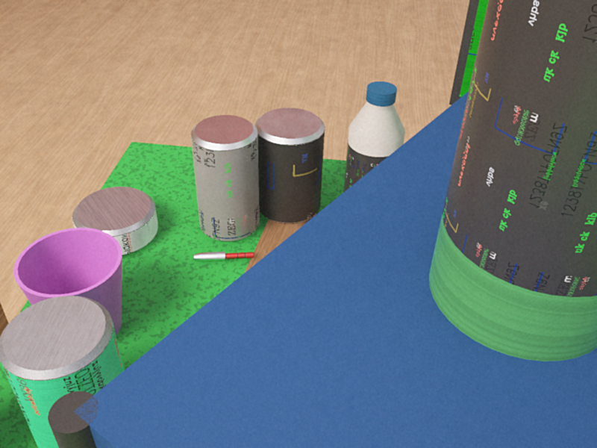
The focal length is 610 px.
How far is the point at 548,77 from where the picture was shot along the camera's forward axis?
0.20 metres

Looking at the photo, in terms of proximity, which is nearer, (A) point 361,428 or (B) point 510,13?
(B) point 510,13

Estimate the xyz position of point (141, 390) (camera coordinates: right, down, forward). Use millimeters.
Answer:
(-65, 69, 250)

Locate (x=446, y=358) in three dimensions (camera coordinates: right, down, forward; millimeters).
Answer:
(65, 59, 266)

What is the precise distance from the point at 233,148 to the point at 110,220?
154mm

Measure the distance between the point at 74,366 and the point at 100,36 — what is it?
2.55 meters

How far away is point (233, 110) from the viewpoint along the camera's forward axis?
85.15 inches

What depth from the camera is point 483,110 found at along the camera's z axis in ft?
0.74

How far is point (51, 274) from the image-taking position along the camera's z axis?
0.54m

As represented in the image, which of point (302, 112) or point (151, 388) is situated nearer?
point (151, 388)

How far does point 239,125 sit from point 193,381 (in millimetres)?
391

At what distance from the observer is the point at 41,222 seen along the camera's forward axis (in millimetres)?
1646

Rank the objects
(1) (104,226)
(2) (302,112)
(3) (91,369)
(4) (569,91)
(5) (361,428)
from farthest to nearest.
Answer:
1. (2) (302,112)
2. (1) (104,226)
3. (3) (91,369)
4. (5) (361,428)
5. (4) (569,91)

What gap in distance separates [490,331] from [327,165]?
1.731ft

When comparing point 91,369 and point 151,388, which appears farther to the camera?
point 91,369

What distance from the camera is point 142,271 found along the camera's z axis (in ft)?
2.02

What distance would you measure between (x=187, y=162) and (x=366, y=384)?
0.57 meters

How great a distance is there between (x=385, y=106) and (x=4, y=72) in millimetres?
2197

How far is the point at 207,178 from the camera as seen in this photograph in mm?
603

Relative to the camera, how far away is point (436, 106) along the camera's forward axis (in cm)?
222.7

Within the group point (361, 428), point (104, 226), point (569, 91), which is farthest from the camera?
point (104, 226)

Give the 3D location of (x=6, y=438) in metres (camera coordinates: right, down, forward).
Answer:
(-0.225, 0.165, 0.467)

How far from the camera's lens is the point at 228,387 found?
252mm
